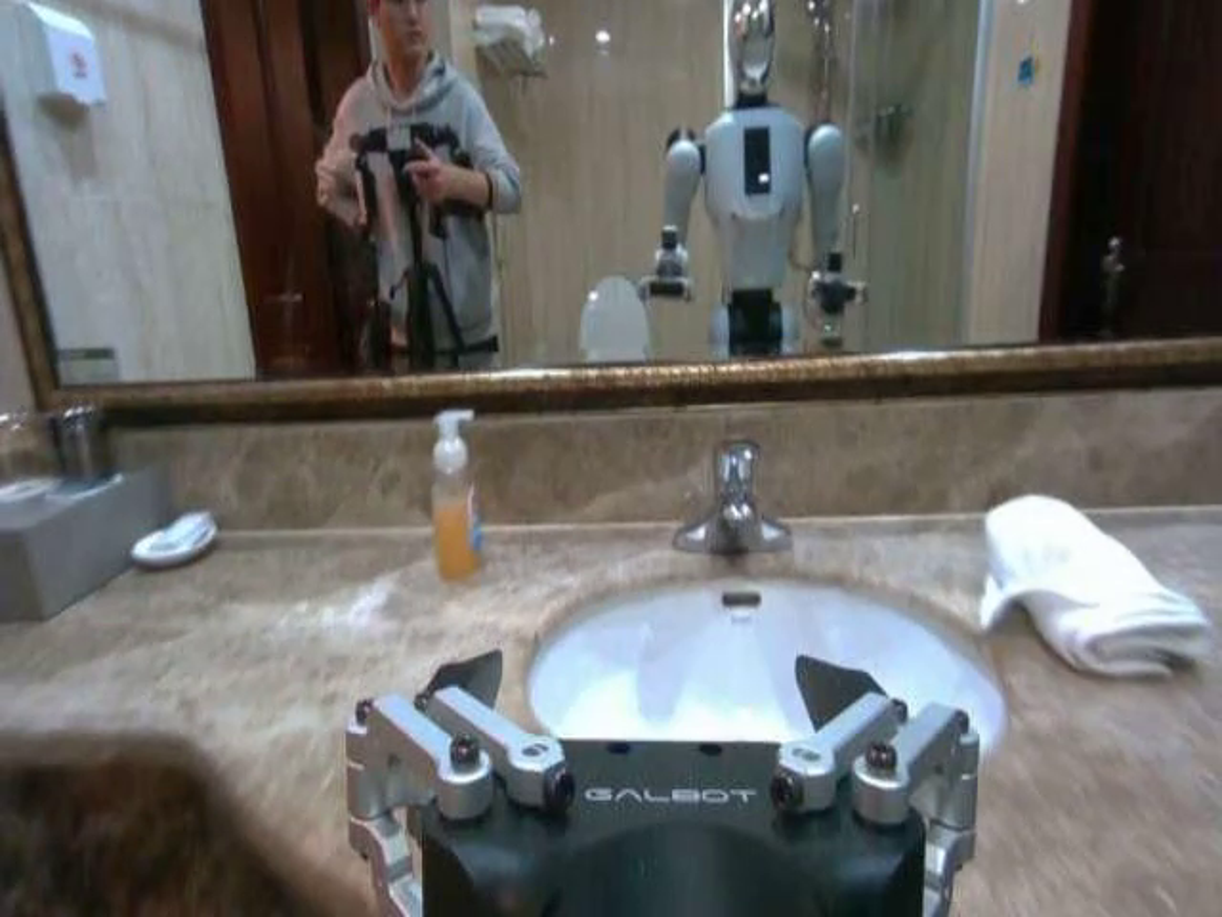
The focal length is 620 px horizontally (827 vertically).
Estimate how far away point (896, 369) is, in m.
0.79
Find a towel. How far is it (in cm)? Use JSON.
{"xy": [1079, 583], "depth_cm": 55.2}
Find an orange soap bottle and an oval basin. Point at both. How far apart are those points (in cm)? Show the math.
Orange soap bottle: pixel (453, 509), depth ≈ 75.4 cm
Oval basin: pixel (764, 661), depth ≈ 69.9 cm
Difference in the image plane ≈ 39.1 cm
Depth difference = 75.4 - 69.9 = 5.5 cm
Distance = sqrt(difference in the image plane^2 + depth difference^2) = sqrt(39.1^2 + 5.5^2) = 39.5 cm
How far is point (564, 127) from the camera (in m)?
2.97
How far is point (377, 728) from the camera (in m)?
0.14
